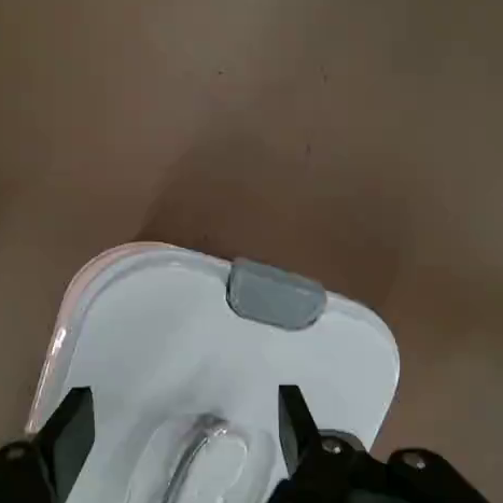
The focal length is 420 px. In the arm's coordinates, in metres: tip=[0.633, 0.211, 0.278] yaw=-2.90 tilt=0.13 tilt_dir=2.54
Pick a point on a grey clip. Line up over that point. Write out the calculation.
Grey clip: at (268, 295)
Going straight down, the gripper lands at: (183, 300)
Gap right in the picture ~ 0.054 m
Gap up in the picture ~ 0.000 m
Picture right, in the arm's axes = (cos(yaw), sin(yaw)) = (cos(-2.90), sin(-2.90)) = (-0.971, -0.239)
Picture up, in the arm's axes = (-sin(yaw), cos(yaw)) = (0.239, -0.971)
Move = gap right * picture right + gap up * picture up = 0.054 * (-0.971, -0.239) + 0.000 * (0.239, -0.971) = (-0.052, -0.013) m
Goal = tip + move = (0.633, 0.211) + (-0.052, -0.013) = (0.581, 0.198) m
Distance to move = sqrt((-0.052)**2 + (-0.013)**2) = 0.054 m
Already lined up (within 0.02 m)? 0.054 >= 0.02, so no
